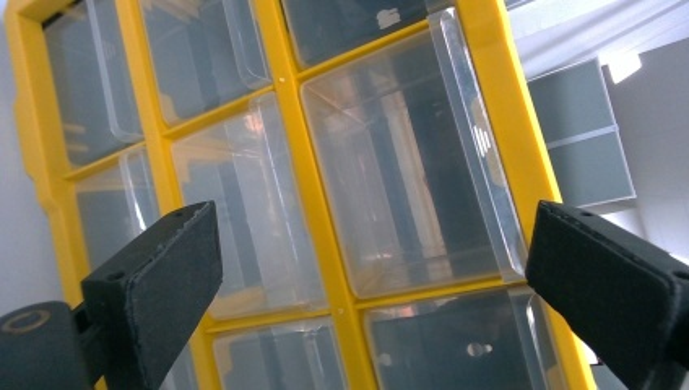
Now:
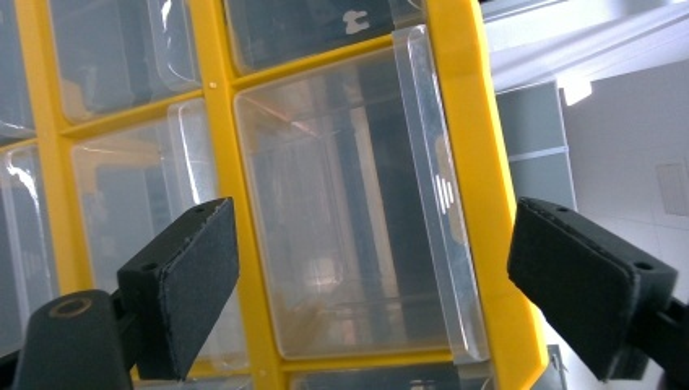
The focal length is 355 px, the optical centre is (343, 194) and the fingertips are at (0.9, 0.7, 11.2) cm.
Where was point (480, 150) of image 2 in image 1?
[511, 102]
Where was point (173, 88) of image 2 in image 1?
[250, 86]
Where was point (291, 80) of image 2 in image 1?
[344, 69]
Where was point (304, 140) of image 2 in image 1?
[354, 126]
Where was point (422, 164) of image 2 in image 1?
[462, 118]
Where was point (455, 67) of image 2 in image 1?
[482, 38]
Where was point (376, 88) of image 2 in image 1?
[408, 74]
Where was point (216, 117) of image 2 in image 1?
[287, 106]
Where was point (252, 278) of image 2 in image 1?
[326, 236]
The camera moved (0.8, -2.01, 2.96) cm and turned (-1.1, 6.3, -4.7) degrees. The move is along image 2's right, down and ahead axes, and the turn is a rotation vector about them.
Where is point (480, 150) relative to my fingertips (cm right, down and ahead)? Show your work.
Same point in image 1: (511, 102)
Lens distortion: small
Without the rotation = (511, 102) rotated by (1.1, -6.3, 4.7) degrees = (473, 111)
Disparity in y = 111 - 150 = -39 px
Pixels from centre = 111 - 194 = -83 px
Depth = (focal length * move down - pixels from centre * move ahead) / disparity = (355 * (-2.01) - (-83) * 2.96) / (-39) = (-713.55 - (-245.68)) / (-39) = -467.87 / (-39) = 12.0 cm
Right of the camera = (x - centre x) * depth / focal length = (480 - 343) * 12.0 / 355 = 4.6 cm
Down from the camera = (y - centre y) * depth / focal length = (150 - 194) * 12.0 / 355 = -1.5 cm
Offset = (right, down, depth) - fingertips = (4.6, -1.5, 12.0) - (0.9, 0.7, 11.2) = (3.7, -2.2, 0.8) cm
Between the fingers? no
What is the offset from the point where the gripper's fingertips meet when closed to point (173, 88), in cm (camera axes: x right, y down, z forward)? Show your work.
Same point in image 1: (250, 86)
Lens distortion: small
Without the rotation = (250, 86) rotated by (1.1, -6.3, 4.7) degrees = (216, 65)
Disparity in x = 216 - 173 = 43 px
Pixels from centre = 216 - 343 = -127 px
Depth = (focal length * move right - pixels from centre * move ahead) / disparity = (355 * 0.8 - (-127) * 2.96) / 43 = (284 - (-375.92)) / 43 = 659.92 / 43 = 15.3 cm
Right of the camera = (x - centre x) * depth / focal length = (173 - 343) * 15.3 / 355 = -7.3 cm
Down from the camera = (y - centre y) * depth / focal length = (88 - 194) * 15.3 / 355 = -4.6 cm
Offset = (right, down, depth) - fingertips = (-7.3, -4.6, 15.3) - (0.9, 0.7, 11.2) = (-8.2, -5.3, 4.1) cm
Between the fingers? no
